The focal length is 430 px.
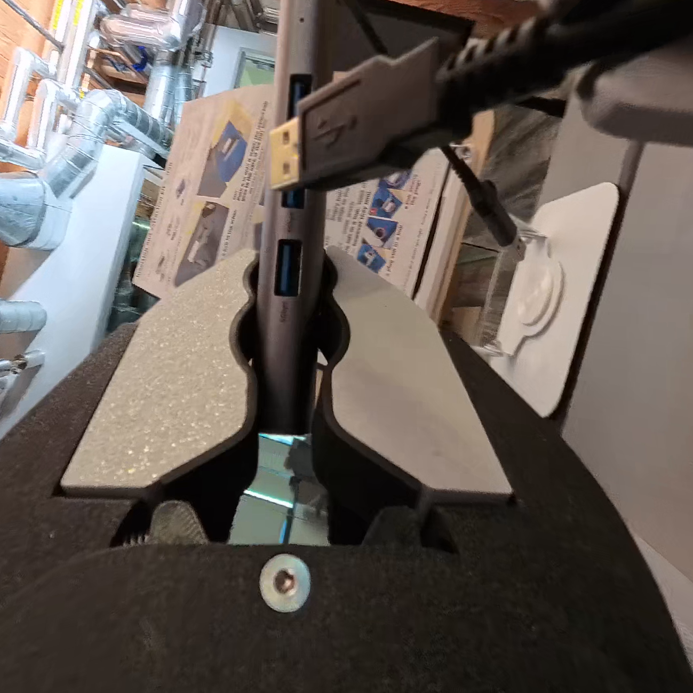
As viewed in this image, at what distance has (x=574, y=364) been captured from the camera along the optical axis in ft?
1.357

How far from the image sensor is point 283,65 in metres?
0.094

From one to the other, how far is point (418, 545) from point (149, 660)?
0.034 meters

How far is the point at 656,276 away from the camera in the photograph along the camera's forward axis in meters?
0.333

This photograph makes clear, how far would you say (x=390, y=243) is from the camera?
15.94 inches

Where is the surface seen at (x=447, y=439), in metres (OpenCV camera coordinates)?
(0.016, 0.014, 0.077)

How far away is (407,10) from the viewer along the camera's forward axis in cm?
77.9

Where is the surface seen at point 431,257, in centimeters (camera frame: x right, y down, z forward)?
(7.1, -8.3, 38.2)

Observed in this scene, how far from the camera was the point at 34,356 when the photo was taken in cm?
259.2

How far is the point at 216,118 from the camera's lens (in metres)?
0.494

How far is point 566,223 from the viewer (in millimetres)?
464

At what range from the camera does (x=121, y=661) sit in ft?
0.151

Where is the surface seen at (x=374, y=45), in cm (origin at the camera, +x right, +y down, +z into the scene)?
(0.8, -8.6, 11.0)

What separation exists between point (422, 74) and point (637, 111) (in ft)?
0.073

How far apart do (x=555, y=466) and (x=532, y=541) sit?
0.56 inches

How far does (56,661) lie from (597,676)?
2.13 inches
